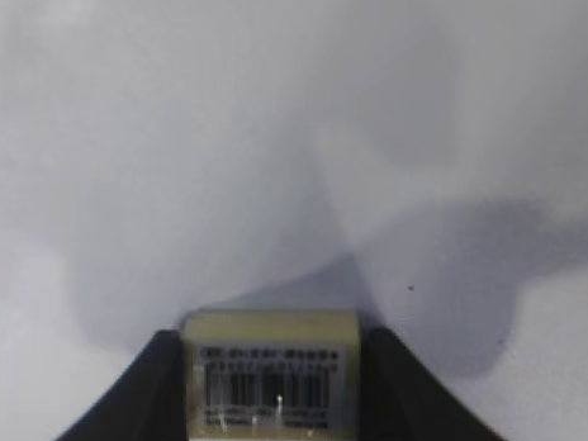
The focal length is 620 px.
The z-distance from the camera to the small yellowish eraser near 269,370 is 109 mm.
From the viewpoint of this photo, pixel 535,88 is 103 mm away.
The z-distance from the camera to pixel 581,34 is 100 mm.
The range from the camera to pixel 94,90 is 108 mm.
The segment joining the small yellowish eraser near 269,370 and pixel 535,88 has a length of 65 mm.
Judging by eye, pixel 506,165 is 107 mm from the camera.
Pixel 121,69 has a depth from the camera of 107 mm.
